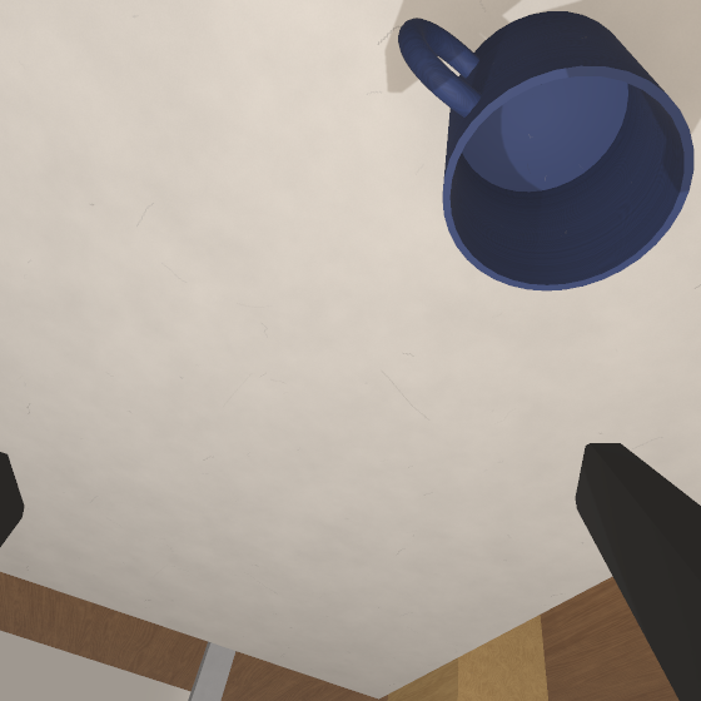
Prompt: gripper cam: up or down to line up with the mug near (x=552, y=149)?
Response: Up

Prompt: How much do the fingers need to go left or right to get in line with the surface at (x=38, y=293), in centimeters?
Response: 22.7 centimeters to the left

Prompt: How far in the gripper's pointing direction does the mug near (x=552, y=149) lie beyond the fingertips, in centimeters?
Response: 21.4 centimeters

Prompt: What advance is still needed to bring the fingertips level with the surface at (x=697, y=402), in centimeters?
Response: 24.5 centimeters

Prompt: Determine how far the end effector tips are from the surface at (x=536, y=416). Report lengths in centimeters.
Response: 34.6 centimeters

